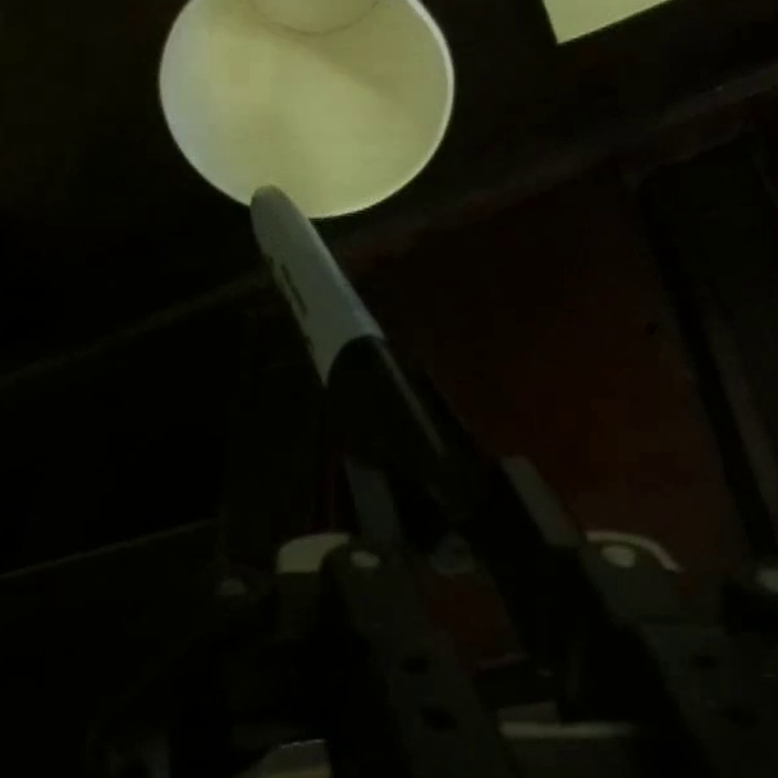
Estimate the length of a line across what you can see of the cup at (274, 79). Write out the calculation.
Real size ≈ 8.8 cm
Endpoints: (158, 79), (454, 79)
Size in the image = 454 - 158 = 296 px
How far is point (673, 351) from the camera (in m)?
0.336
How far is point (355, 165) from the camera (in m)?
0.314
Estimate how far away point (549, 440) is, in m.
0.348
